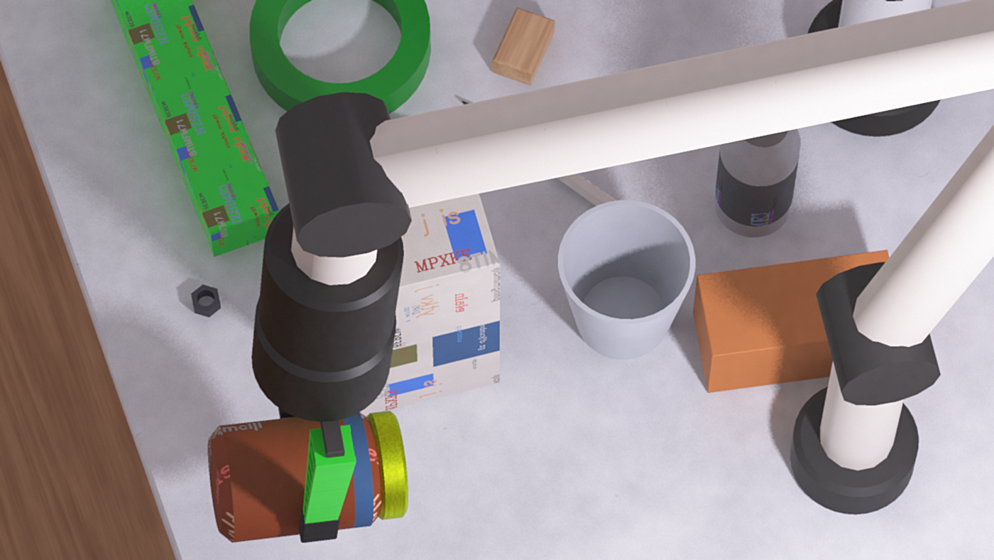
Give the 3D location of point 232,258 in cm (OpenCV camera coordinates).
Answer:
(-15.9, -1.3, 236.4)

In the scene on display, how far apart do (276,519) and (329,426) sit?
121 mm

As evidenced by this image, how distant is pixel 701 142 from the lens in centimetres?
186.7

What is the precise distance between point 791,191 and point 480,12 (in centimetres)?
23.7

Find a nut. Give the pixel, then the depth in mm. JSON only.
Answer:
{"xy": [203, 293], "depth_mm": 2348}

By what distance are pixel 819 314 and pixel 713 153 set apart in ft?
0.51

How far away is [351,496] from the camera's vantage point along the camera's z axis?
7.026 feet

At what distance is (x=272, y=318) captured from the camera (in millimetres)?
1970

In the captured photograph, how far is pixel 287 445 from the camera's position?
2.14 meters

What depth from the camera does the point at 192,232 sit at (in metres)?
2.37

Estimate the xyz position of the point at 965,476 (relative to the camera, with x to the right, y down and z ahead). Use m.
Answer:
(0.274, 0.115, 2.303)

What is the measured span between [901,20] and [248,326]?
610 mm

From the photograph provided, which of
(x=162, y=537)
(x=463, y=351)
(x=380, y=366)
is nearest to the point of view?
(x=380, y=366)

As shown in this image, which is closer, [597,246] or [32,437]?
[597,246]

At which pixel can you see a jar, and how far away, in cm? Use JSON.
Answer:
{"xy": [277, 472], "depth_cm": 213.3}

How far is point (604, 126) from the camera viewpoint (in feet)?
6.10

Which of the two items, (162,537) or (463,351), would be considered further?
(162,537)

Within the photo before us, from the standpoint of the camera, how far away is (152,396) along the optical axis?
2325 mm

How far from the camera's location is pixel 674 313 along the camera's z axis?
2.29 meters
